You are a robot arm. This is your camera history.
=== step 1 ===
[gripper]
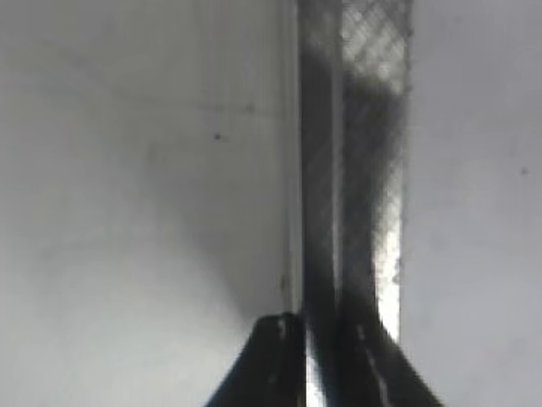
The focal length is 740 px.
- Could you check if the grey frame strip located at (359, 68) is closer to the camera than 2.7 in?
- No
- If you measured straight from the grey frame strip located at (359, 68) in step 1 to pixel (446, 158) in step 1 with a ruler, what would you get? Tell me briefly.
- Best guess: 0.8 in.
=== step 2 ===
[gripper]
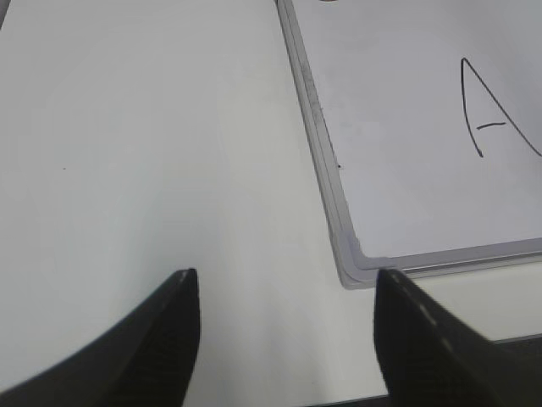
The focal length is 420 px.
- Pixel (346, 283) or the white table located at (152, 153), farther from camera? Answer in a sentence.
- The white table located at (152, 153) is further.
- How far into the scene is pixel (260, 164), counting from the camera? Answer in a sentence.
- The camera is 16.8 in from pixel (260, 164).
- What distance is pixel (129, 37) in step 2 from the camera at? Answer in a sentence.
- That's 21.5 in.
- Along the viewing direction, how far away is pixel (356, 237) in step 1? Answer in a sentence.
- I'd estimate 4.3 in.
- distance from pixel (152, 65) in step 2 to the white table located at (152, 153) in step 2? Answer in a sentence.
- They're about 5.4 in apart.
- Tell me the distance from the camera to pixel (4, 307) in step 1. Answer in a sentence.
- The depth is 4.9 in.
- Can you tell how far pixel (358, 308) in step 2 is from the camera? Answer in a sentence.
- Pixel (358, 308) in step 2 sits about 13.5 in away.
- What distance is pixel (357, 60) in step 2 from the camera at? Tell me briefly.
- Roughly 19.8 in from the viewpoint.
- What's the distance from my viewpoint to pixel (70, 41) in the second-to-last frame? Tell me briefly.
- About 4.1 in from the camera.
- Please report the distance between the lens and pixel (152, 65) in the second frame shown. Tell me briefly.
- Roughly 20.3 in from the viewpoint.
